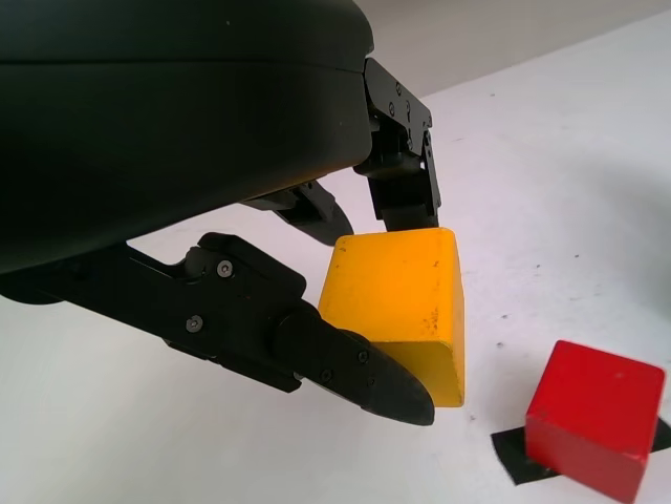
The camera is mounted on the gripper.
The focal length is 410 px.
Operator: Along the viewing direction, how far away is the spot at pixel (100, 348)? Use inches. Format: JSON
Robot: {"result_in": 14.7}
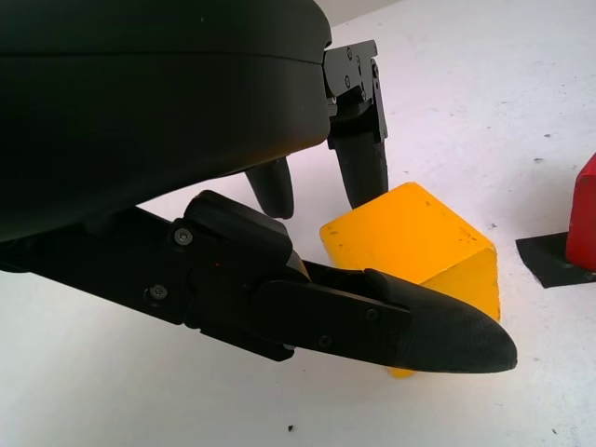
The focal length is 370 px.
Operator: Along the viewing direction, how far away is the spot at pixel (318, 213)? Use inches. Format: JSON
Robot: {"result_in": 9.0}
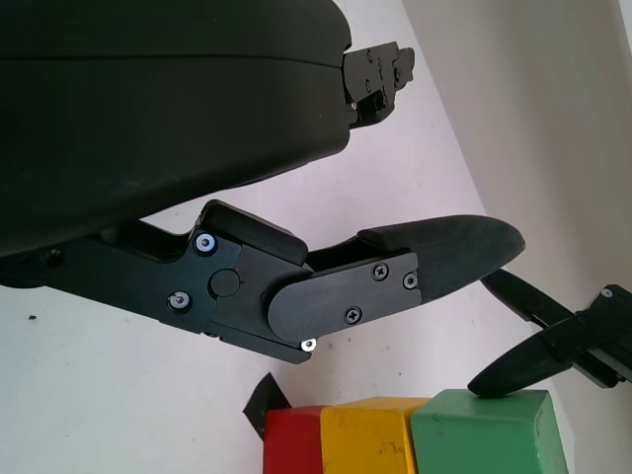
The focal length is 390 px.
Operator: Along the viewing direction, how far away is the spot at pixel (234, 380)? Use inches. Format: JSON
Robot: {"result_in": 8.3}
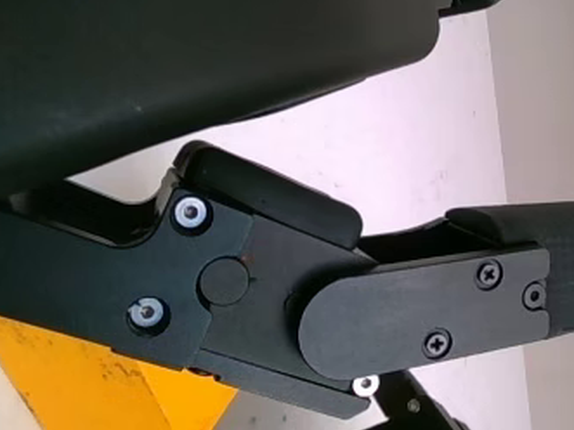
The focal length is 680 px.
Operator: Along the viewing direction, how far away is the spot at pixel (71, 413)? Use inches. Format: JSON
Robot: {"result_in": 7.0}
